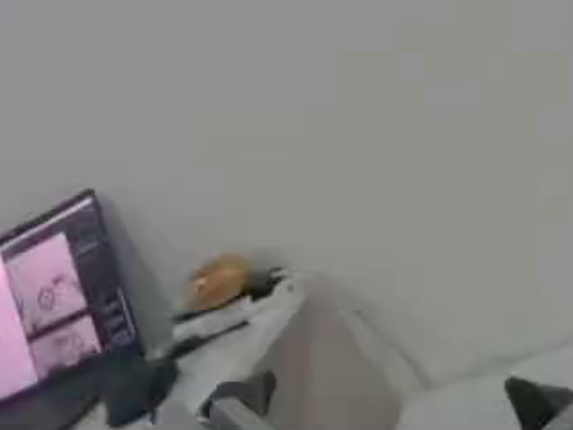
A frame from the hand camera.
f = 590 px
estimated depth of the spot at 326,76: 73.8 cm
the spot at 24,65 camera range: 89.1 cm
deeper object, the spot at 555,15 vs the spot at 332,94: the spot at 332,94
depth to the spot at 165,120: 83.4 cm
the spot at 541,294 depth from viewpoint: 70.8 cm
